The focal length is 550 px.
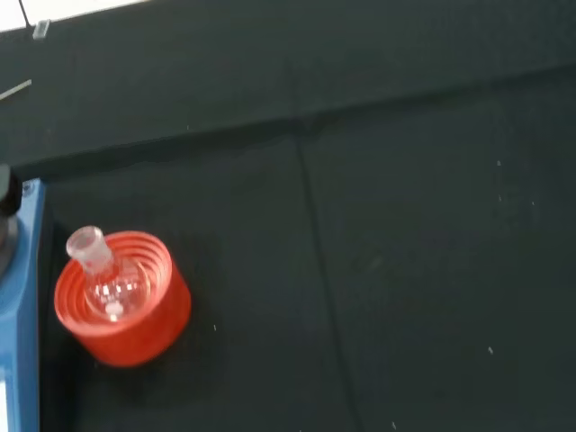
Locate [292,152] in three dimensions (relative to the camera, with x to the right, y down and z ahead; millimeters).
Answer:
(2, -67, 568)

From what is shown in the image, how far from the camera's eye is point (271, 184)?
542 millimetres

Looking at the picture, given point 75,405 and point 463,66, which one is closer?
point 75,405

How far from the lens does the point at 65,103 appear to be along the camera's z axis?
2.220 ft

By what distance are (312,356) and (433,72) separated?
36.3 centimetres

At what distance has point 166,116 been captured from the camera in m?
0.633

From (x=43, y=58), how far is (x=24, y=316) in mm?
460

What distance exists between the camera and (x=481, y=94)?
1.916 ft

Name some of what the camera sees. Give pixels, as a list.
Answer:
- red ribbed ring stand (153, 326)
- small clear round-bottom flask (103, 279)

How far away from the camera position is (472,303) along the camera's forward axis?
1.409 feet

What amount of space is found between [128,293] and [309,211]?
0.179 m

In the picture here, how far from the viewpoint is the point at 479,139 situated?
541 mm

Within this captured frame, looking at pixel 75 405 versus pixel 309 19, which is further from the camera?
pixel 309 19

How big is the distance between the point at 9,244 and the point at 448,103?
437 mm

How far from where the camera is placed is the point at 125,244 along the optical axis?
457 millimetres

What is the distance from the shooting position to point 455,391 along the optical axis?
388 mm

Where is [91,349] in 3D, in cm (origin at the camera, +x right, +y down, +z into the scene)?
(-15.4, 10.3, 42.8)

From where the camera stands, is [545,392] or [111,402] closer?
[545,392]
